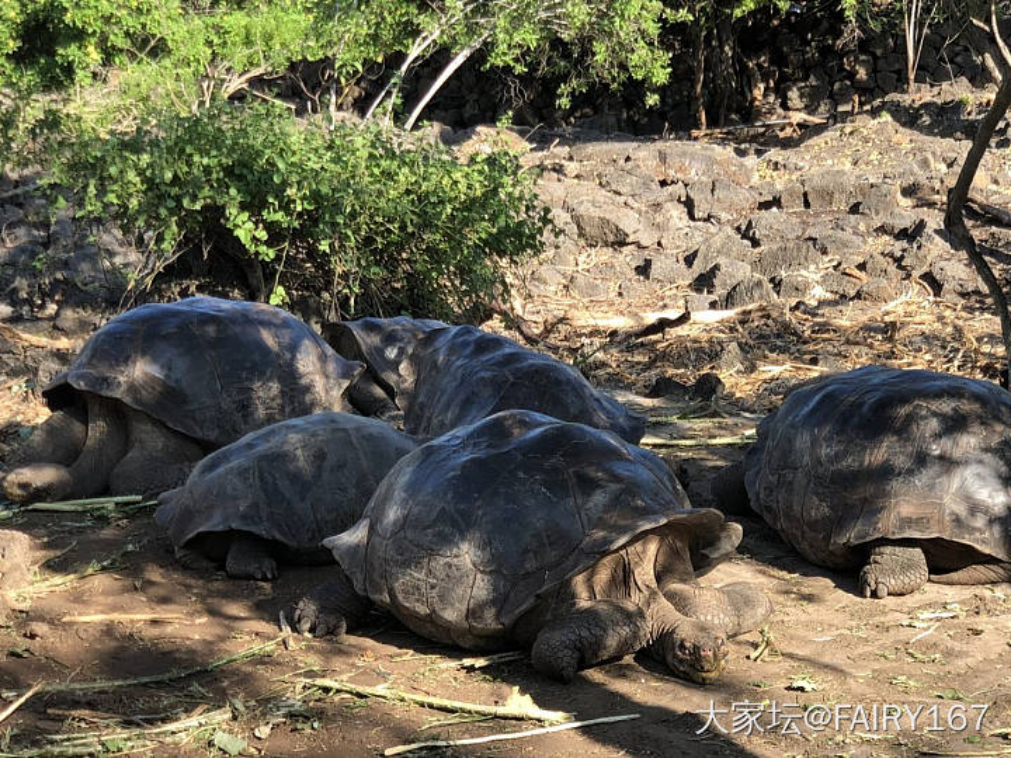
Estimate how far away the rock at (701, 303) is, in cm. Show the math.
Edge pixels: (684, 305), (718, 299)
Real span ~ 37.2 cm
Span in pixels = sqrt((718 - 684)**2 + (305 - 299)**2) = 35 px
Focal length ~ 1220 px
Depth = focal length * real span / span in pixels = 1220 * 37.2 / 35 = 1296.7 cm
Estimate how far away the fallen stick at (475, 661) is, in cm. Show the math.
Edge pixels: (440, 666), (522, 655)
Real span ~ 26.8 cm
Span in pixels = sqrt((522 - 440)**2 + (666 - 655)**2) = 83 px
Depth = focal length * real span / span in pixels = 1220 * 26.8 / 83 = 393.9 cm
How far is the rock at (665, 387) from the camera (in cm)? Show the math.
Edge pixels: (646, 394), (690, 391)
Real span ~ 32.9 cm
Span in pixels = sqrt((690 - 646)**2 + (394 - 391)**2) = 44 px
Depth = focal length * real span / span in pixels = 1220 * 32.9 / 44 = 912.2 cm
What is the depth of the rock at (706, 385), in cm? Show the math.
Edge pixels: (692, 386), (725, 386)
Real span ~ 23.6 cm
Span in pixels = 725 - 692 = 33 px
Depth = focal length * real span / span in pixels = 1220 * 23.6 / 33 = 872.5 cm
